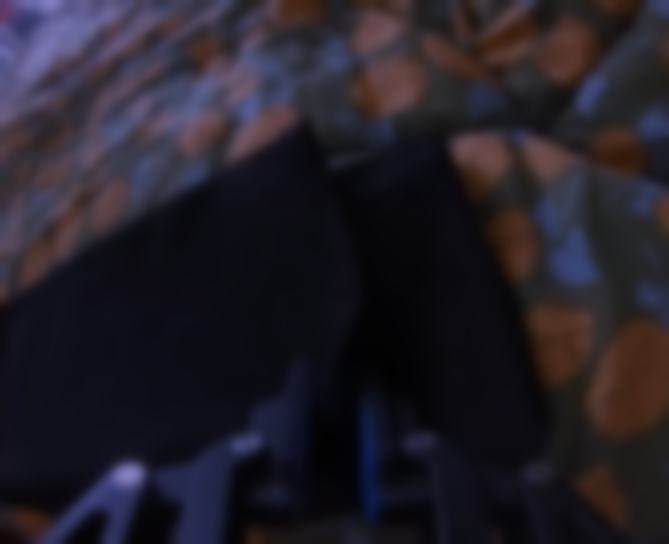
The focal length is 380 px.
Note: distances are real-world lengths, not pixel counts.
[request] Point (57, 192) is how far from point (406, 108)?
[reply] 0.341 m.
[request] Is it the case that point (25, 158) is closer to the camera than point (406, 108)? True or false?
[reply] False.
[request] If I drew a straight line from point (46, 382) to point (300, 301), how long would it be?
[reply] 0.173 m.
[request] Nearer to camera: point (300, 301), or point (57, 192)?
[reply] Point (300, 301).
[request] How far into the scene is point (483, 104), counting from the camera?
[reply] 0.160 m.
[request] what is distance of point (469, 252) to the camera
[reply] 0.124 m.
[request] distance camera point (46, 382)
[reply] 0.174 m.
